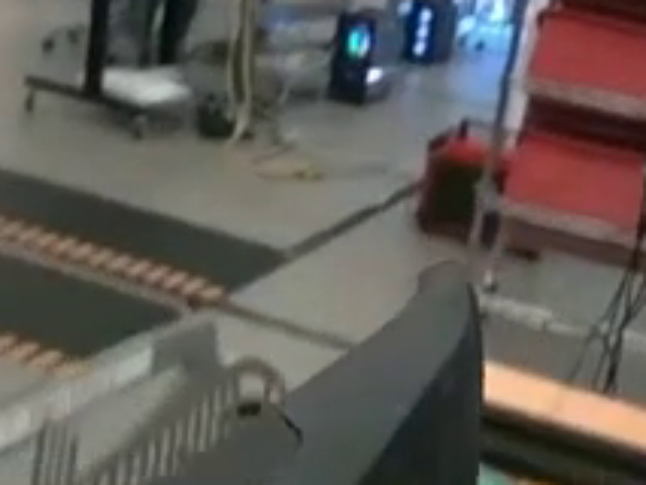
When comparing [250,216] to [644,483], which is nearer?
[644,483]

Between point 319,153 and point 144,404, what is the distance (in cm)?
375.2

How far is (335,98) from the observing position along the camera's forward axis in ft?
16.582

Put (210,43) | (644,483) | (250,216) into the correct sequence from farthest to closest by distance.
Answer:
(210,43), (250,216), (644,483)

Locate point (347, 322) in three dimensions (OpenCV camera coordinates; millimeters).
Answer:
(78, 218, 2801)

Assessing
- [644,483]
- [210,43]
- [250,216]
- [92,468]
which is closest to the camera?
[92,468]

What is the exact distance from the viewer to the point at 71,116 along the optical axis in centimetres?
418.1

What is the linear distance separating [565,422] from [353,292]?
2.154 m

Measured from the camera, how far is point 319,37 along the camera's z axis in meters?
4.895

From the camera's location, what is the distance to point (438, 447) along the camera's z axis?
0.279ft

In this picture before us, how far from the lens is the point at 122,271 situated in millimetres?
2947

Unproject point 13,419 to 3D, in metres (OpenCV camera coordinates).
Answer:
(-0.112, 0.066, 0.421)

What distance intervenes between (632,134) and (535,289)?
69.6cm

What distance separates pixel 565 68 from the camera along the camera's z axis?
2.412 m

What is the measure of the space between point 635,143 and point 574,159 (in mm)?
165

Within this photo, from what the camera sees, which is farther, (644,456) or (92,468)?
(644,456)

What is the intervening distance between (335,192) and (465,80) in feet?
6.541

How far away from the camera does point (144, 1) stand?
4241 millimetres

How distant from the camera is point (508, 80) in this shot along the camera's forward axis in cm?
253.6

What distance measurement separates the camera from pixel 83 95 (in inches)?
164.21

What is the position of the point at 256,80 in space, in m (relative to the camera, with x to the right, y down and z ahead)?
(-0.276, -0.721, 4.527)

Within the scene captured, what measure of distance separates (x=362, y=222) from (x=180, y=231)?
2.034 feet
